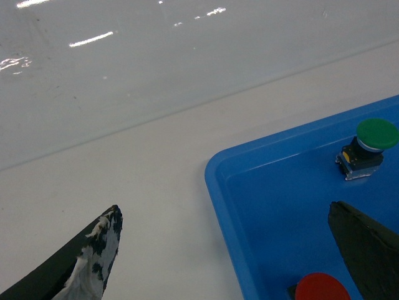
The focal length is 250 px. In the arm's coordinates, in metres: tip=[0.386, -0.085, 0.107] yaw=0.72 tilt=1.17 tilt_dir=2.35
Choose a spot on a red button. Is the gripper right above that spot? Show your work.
Red button: at (321, 288)
Spot straight below the gripper: (241, 284)
Error right in the image ≈ 0.060 m
Error up in the image ≈ -0.012 m
Image right, in the arm's axes = (cos(yaw), sin(yaw)) = (cos(0.72), sin(0.72)) = (0.752, 0.659)
Image up, in the arm's axes = (-sin(yaw), cos(yaw)) = (-0.659, 0.752)
Move = error right × image right + error up × image up = 0.060 × (0.752, 0.659) + (-0.012) × (-0.659, 0.752) = (0.053, 0.031) m
New position = tip + move = (0.386, -0.085) + (0.053, 0.031) = (0.439, -0.054) m
Length of the move = √(0.053² + 0.031²) = 0.061 m
Lined up (within 0.02 m)? 0.061 ≥ 0.02, so no
